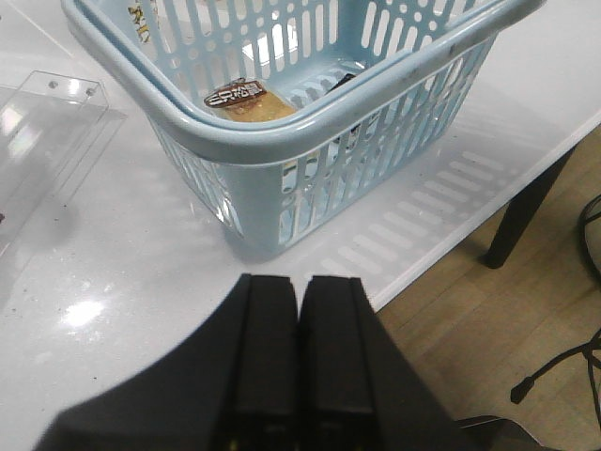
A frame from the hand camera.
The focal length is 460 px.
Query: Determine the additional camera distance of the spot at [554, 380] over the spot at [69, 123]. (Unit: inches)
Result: 23.8 inches
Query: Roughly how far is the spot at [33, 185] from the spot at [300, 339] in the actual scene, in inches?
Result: 17.3 inches
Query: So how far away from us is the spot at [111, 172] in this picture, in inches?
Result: 18.0 inches
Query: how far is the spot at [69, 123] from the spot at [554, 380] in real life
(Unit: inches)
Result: 45.6 inches
